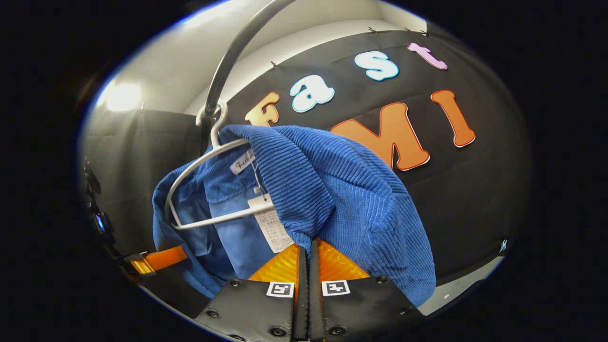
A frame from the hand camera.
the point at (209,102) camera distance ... 16 centimetres.
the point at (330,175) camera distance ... 14 centimetres.
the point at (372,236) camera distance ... 11 centimetres.
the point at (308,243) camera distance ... 12 centimetres.
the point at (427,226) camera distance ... 50 centimetres.
